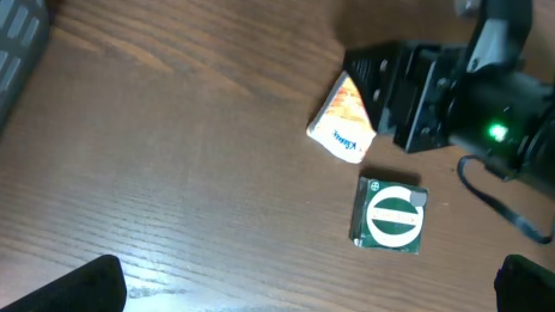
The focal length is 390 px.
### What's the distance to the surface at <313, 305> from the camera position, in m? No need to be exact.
The surface at <313, 305> sits about 0.37 m away.

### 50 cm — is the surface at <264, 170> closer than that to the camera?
Yes.

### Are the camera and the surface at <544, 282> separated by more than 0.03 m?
Yes.

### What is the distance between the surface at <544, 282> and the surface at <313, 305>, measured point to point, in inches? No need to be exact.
They're about 12 in apart.

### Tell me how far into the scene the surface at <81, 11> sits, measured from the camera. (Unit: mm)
Approximately 336 mm.

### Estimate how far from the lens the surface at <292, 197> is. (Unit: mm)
It's 364 mm away.

